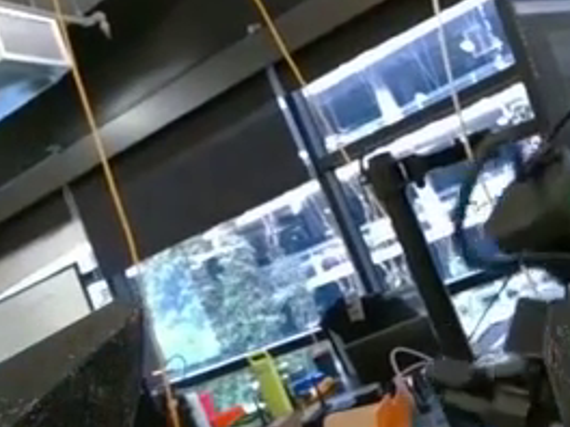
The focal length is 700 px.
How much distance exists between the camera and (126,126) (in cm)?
370.7

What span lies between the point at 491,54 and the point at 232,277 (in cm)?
165.3

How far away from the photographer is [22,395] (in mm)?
72

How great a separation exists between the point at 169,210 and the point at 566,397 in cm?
364.3

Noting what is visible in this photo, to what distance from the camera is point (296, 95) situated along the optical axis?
11.386 ft

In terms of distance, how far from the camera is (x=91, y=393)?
0.084 meters

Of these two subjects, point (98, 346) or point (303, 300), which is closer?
point (98, 346)

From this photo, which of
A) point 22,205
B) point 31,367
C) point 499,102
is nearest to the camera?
point 31,367

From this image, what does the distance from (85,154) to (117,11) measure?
78.6cm

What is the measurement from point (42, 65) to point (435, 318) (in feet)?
8.788

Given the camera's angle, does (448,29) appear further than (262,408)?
Yes

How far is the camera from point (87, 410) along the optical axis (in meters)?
0.083

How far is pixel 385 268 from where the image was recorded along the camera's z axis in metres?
3.357

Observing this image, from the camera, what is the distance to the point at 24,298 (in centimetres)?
392.1

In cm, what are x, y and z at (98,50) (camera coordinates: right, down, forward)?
(-101.8, -88.7, 377.4)

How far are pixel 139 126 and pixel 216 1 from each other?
2.510ft

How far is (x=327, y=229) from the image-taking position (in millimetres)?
3434

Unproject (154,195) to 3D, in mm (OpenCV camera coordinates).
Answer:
(-696, -98, 3710)

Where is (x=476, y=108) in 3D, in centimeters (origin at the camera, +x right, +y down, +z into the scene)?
(88.4, -48.6, 324.3)

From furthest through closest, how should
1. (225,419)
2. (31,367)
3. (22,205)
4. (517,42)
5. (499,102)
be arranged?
1. (22,205)
2. (499,102)
3. (225,419)
4. (517,42)
5. (31,367)

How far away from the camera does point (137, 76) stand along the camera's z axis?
3.690 m

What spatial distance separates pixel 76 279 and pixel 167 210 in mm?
652
